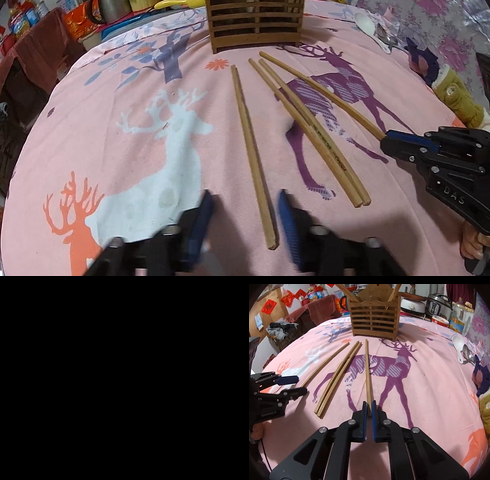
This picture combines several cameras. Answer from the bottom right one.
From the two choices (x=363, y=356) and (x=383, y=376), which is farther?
(x=363, y=356)

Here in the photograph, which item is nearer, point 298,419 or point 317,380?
point 298,419

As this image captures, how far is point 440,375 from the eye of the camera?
145 mm

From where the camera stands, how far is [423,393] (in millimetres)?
128

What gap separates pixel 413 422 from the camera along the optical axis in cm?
10.3

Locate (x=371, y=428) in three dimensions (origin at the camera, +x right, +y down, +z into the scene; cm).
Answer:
(0.3, 6.1, 10.5)

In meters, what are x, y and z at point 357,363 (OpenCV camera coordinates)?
(-0.024, -0.033, 0.185)

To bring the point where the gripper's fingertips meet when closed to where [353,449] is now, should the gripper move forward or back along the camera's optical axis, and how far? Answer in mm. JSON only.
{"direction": "back", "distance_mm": 41}

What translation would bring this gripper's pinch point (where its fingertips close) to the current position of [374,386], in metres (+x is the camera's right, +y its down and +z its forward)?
(0.006, -0.027, 0.017)

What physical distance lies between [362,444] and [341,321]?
555mm

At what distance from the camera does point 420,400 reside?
12.2 cm

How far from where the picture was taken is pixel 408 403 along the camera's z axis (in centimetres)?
12.2

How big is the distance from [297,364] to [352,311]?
224 millimetres

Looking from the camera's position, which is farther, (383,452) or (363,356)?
(363,356)

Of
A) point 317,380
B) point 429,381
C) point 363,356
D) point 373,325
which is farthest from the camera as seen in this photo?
point 373,325

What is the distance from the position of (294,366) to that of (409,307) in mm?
819

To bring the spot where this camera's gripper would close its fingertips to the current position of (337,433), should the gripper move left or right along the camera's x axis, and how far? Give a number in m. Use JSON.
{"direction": "left", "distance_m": 0.026}

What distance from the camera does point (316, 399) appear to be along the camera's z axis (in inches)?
5.33

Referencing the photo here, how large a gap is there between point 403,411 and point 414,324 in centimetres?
40.2

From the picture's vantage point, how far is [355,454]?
8.4 centimetres

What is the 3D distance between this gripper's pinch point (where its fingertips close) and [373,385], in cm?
3.3

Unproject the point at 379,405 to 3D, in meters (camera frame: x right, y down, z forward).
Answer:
(0.014, 0.036, 0.125)

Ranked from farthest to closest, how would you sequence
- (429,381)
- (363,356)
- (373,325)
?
(373,325) > (363,356) > (429,381)

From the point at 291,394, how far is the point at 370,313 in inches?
10.43

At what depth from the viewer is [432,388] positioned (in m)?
0.13

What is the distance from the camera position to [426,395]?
0.410 ft

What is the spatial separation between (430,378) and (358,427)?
149 millimetres
